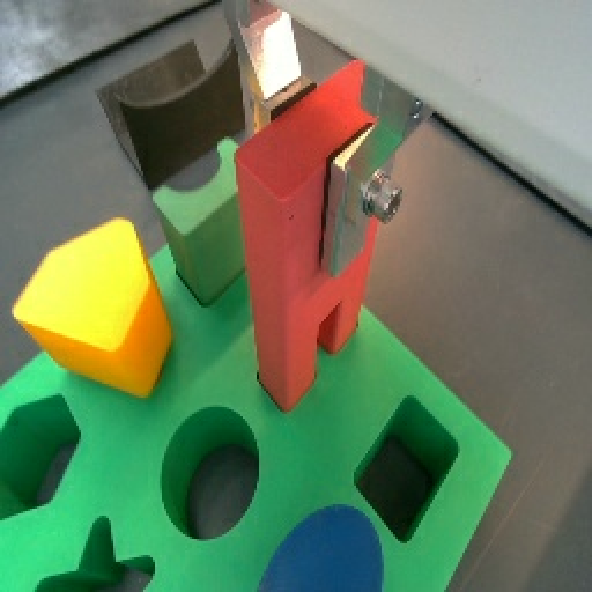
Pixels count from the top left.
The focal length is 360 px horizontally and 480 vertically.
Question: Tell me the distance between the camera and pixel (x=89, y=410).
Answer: 209 mm

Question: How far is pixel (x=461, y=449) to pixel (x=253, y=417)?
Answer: 113 mm

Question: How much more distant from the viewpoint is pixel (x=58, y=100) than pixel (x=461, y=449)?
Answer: 249 mm

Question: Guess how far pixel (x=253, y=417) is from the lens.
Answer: 205 mm

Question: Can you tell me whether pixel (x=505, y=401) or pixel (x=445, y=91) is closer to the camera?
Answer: Pixel (x=445, y=91)

